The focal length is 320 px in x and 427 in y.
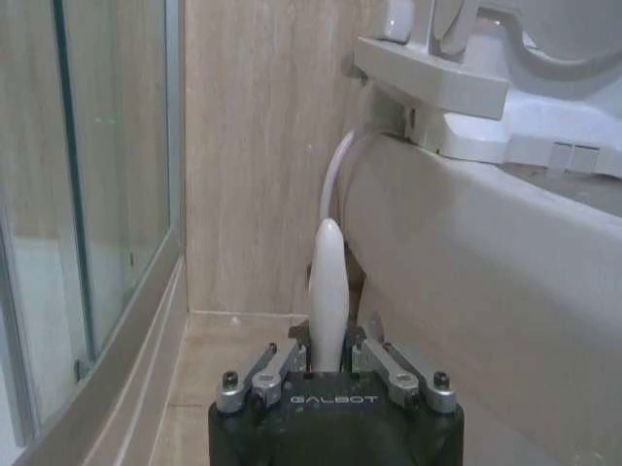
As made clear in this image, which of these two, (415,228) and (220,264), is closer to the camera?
(415,228)

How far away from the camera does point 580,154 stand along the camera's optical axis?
17.93 inches

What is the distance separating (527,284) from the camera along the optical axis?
0.949 ft

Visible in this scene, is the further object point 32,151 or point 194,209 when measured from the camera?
point 194,209

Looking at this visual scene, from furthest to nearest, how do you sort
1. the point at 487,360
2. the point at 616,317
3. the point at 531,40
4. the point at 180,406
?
the point at 180,406 > the point at 531,40 > the point at 487,360 > the point at 616,317

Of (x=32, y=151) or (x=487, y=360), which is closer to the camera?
(x=32, y=151)

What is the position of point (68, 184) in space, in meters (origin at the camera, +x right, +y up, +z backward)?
(-0.241, 0.037, -0.312)

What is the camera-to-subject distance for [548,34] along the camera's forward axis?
16.35 inches

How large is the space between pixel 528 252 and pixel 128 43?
0.55 meters

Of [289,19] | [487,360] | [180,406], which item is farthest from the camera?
[289,19]

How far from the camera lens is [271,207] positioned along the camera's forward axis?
714 mm

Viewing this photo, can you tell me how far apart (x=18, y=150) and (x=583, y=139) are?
2.184 ft

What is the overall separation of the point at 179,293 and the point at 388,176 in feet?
1.54

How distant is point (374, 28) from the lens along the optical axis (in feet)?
1.99

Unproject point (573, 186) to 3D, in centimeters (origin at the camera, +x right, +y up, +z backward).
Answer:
(39.7, 5.5, -46.9)

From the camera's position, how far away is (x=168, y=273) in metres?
0.63

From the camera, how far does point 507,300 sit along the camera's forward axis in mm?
307

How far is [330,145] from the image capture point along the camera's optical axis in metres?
0.72

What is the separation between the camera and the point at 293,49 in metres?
0.67

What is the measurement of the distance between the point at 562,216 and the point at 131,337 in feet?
1.76

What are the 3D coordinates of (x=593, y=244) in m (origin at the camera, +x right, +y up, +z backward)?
(0.225, -0.005, -0.247)

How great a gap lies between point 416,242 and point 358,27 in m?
0.44

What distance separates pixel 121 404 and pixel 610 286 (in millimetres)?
530
